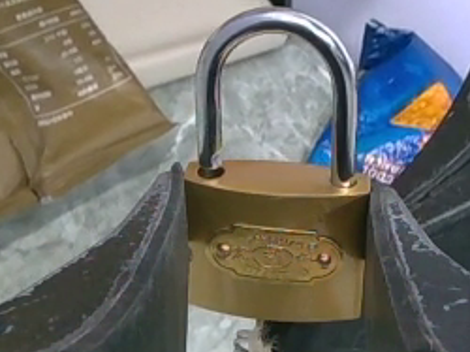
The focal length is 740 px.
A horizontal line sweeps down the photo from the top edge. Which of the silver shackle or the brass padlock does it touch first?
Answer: The silver shackle.
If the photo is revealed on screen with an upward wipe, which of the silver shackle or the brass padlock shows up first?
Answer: The brass padlock.
